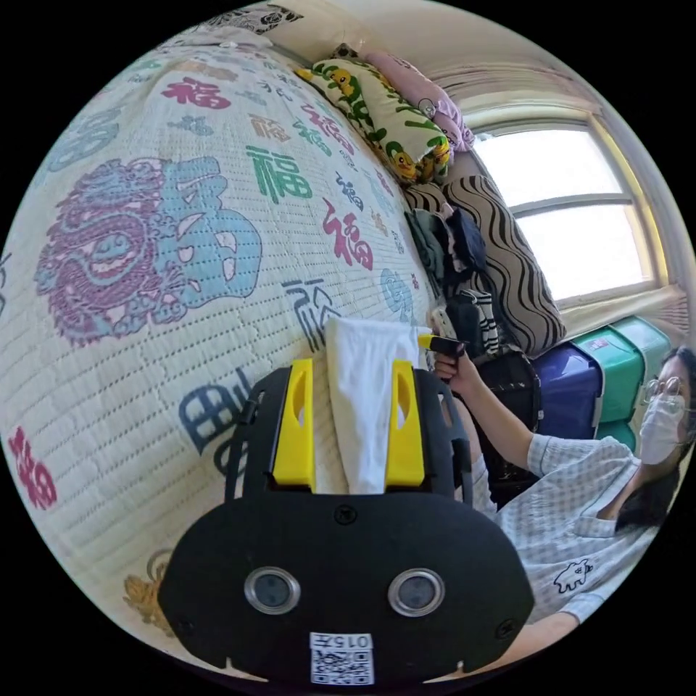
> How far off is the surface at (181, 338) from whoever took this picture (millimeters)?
I'd say 104 millimeters.
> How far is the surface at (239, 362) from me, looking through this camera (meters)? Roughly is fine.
Approximately 0.14 meters.
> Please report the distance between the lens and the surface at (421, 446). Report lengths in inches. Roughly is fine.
Maybe 3 inches.
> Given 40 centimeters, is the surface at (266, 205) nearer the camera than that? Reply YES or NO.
YES
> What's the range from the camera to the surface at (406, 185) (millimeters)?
Approximately 876 millimeters.
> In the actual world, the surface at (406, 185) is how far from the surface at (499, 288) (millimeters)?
Around 759 millimeters.
